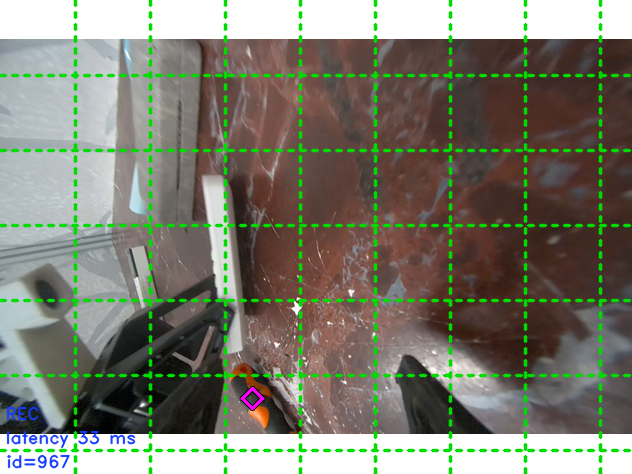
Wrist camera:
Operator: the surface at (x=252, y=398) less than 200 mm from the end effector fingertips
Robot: yes
